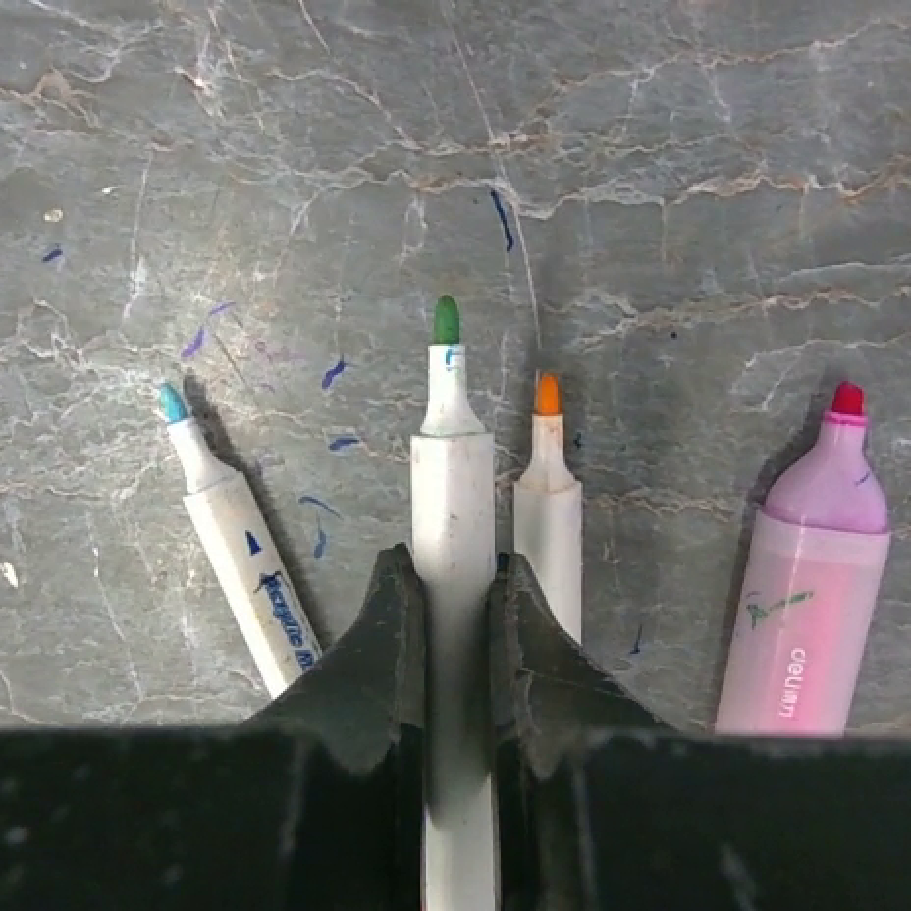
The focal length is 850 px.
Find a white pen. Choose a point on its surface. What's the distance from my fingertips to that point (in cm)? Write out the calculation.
Where the fingertips would meet: at (465, 569), depth ≈ 15.0 cm
White pen: at (226, 519), depth ≈ 16.3 cm
Ahead = object depth - fingertip depth = 16.3 - 15.0 = 1.3 cm
Right of the fingertips ≈ -4.6 cm
Down from the fingertips ≈ -0.8 cm
Total distance = sqrt(ahead^2 + right^2 + down^2) = sqrt(1.3^2 + (-4.6)^2 + (-0.8)^2) = 4.8 cm
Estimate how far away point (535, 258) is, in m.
0.155
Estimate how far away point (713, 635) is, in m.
0.169
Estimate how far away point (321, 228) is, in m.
0.157
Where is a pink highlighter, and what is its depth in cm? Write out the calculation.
Pixel: (823, 521)
Edge pixels: (751, 550), (881, 579)
Apparent size = sqrt((881 - 751)^2 + (579 - 550)^2) = 133 px
True size ≈ 2.3 cm
Distance = focal length * true size / apparent size = 850 * 2.3 / 133 = 14.7 cm
